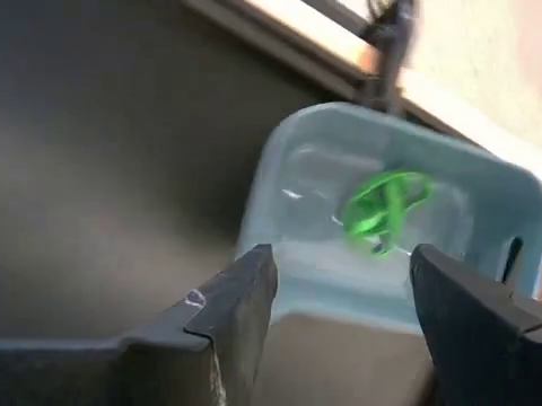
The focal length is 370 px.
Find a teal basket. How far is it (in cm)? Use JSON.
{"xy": [340, 142], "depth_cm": 22.0}
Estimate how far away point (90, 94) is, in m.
0.21
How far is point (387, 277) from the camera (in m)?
0.24
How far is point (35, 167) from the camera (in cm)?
20.4
